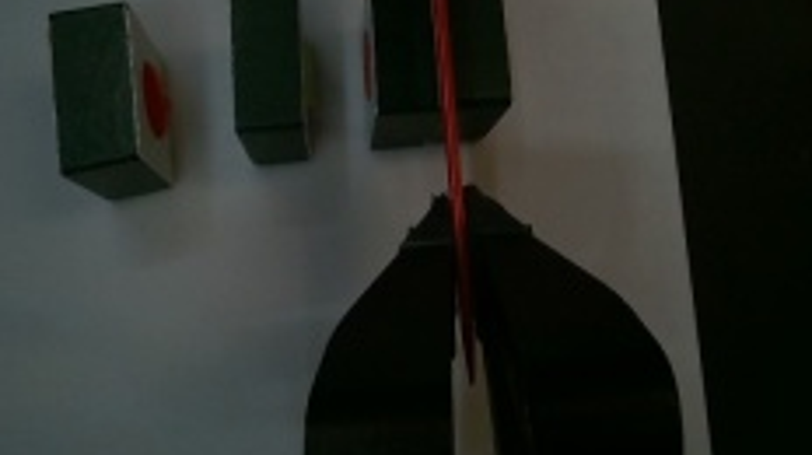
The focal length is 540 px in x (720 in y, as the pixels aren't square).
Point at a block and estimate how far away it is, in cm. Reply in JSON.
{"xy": [110, 85], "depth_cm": 13.9}
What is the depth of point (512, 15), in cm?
19.8
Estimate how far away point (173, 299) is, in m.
0.165
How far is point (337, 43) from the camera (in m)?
0.186
